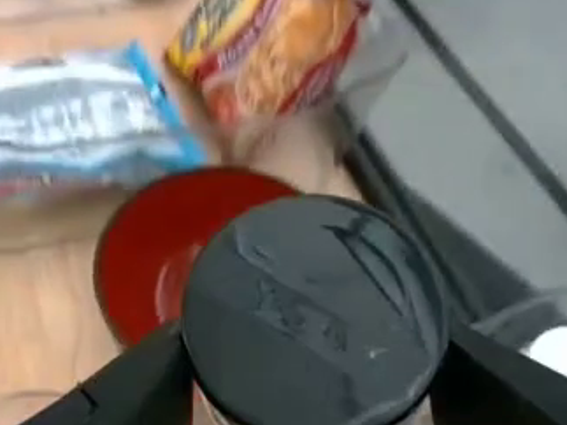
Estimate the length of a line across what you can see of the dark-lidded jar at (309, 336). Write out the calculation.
Actual size ≈ 4.3 cm
Endpoints: (204, 250), (411, 419)
Apparent size = √((411 - 204)² + (419 - 250)²) = 267 px
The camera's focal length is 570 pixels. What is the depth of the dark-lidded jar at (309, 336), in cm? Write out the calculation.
Depth = focal length · actual size / apparent size = 570 · 4.3 / 267 = 9.2 cm
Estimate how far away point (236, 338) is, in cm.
9.0
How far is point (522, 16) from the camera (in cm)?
208.0
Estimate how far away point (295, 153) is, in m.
0.378
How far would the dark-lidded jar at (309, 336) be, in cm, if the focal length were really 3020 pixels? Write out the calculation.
Depth = focal length · actual size / apparent size = 3020 · 4.3 / 267 = 48.6 cm
